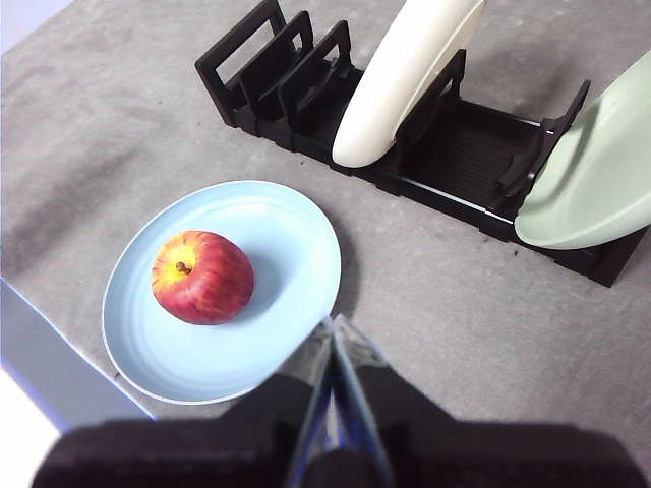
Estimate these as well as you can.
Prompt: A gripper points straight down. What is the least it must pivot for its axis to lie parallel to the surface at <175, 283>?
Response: 77°.

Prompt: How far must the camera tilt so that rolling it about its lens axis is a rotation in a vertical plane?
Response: 56°.

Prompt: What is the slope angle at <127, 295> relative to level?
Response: 36°.

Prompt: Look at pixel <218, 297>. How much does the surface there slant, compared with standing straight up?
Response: 24°.

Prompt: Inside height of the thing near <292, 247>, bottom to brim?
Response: 2 cm.

